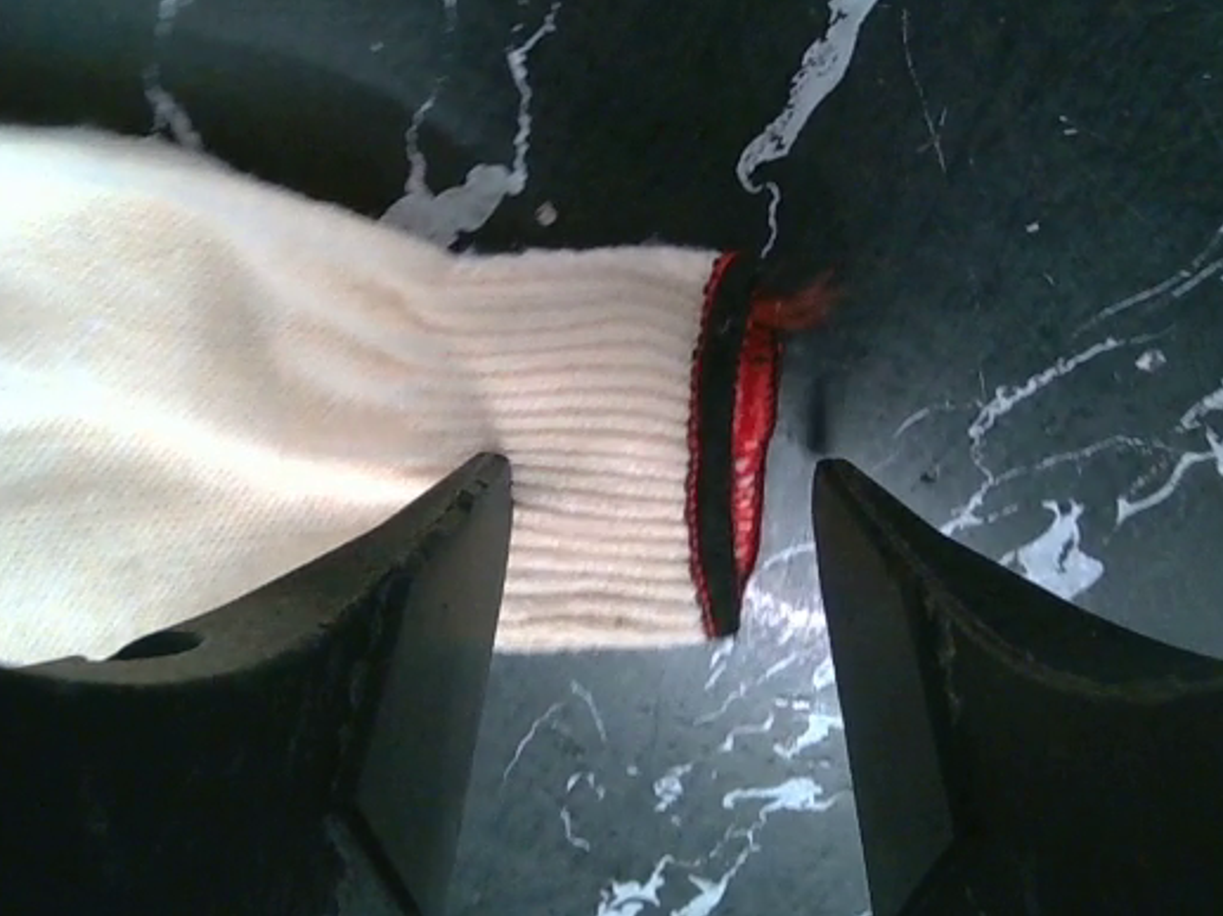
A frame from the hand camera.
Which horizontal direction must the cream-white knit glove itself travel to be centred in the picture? right
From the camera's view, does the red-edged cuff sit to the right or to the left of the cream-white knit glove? right
